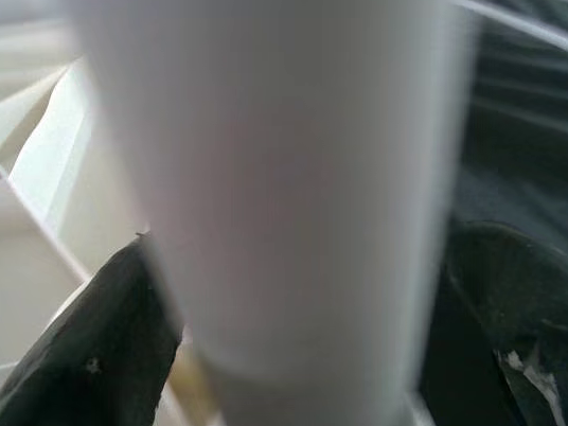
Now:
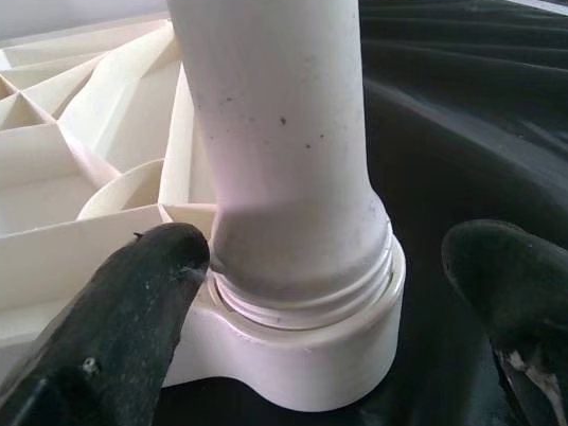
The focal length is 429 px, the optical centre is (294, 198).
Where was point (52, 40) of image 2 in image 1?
[0, 41]
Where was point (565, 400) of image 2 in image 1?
on the gripper
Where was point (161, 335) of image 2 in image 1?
on the gripper
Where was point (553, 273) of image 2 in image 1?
on the gripper
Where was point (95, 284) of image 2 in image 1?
on the gripper
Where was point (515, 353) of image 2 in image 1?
on the gripper
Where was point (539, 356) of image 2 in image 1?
on the gripper
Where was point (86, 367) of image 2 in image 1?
on the gripper
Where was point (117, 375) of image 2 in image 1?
on the gripper
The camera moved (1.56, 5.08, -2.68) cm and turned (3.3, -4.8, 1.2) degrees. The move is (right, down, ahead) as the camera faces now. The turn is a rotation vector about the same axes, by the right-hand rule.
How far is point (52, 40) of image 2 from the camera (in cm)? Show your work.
Same point in image 1: (0, 41)
Lens distortion: small
Without the rotation = (0, 41) rotated by (-3.3, 4.8, -1.2) degrees = (52, 81)
Disparity in y = 81 - 40 = 41 px
Pixels from centre = 81 - 198 = -117 px
Depth = (focal length * move down - pixels from centre * move ahead) / disparity = (429 * 5.08 - (-117) * (-2.68)) / 41 = (2179.32 - 313.56) / 41 = 1865.76 / 41 = 45.5 cm
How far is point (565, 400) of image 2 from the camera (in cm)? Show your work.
Same point in image 1: it moves with the camera, so can't triangulate
Depth: about 6.3 cm
